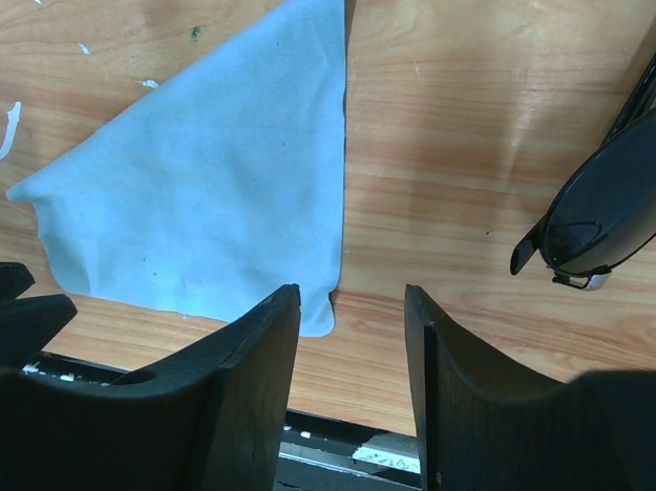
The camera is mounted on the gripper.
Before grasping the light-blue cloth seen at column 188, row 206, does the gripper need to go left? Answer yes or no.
yes

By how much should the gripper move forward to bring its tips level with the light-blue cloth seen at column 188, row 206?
Looks like 40 mm.

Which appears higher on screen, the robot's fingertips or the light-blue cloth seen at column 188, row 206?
The light-blue cloth seen at column 188, row 206 is higher in the shot.

